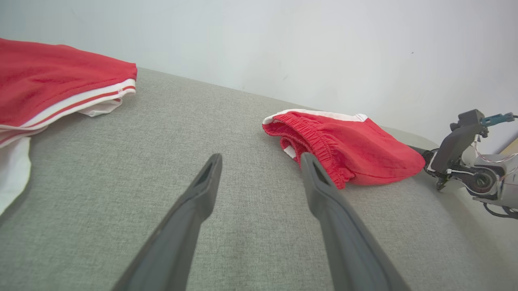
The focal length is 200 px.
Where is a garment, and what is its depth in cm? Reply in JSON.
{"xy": [364, 159], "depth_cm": 23.8}
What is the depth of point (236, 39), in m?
0.529
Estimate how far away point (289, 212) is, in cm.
18.7
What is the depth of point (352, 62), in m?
0.592
